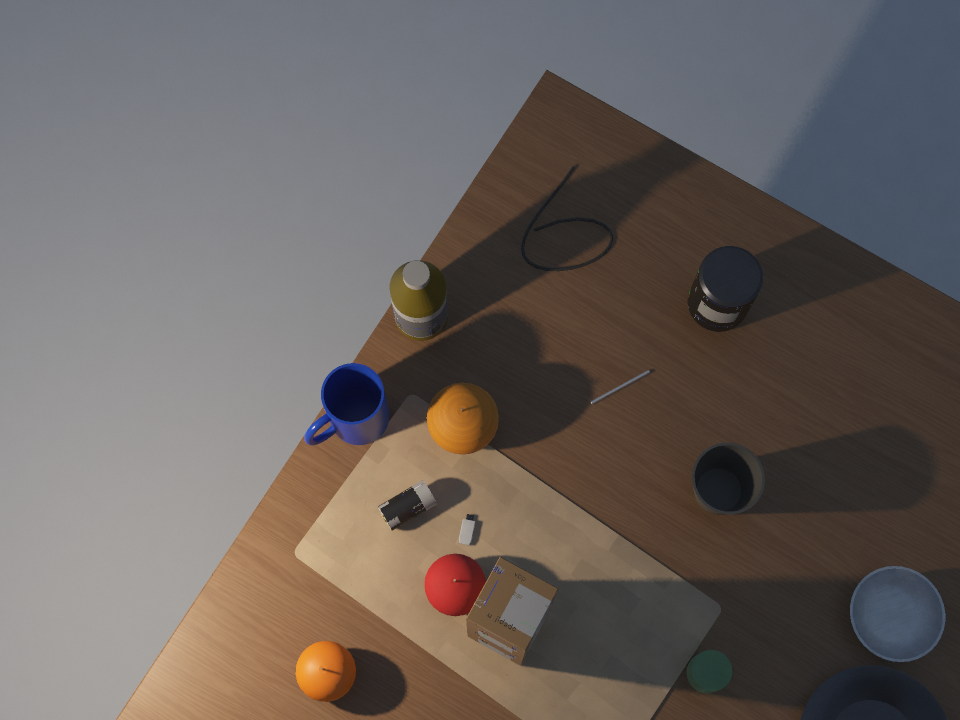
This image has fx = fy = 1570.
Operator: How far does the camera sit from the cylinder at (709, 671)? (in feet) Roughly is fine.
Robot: 6 ft
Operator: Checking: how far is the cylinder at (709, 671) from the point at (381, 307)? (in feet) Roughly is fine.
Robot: 3 ft
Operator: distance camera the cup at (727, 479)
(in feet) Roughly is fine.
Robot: 6 ft
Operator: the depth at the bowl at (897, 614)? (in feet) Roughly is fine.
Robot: 6 ft
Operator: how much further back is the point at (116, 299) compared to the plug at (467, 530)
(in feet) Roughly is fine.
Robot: 2 ft
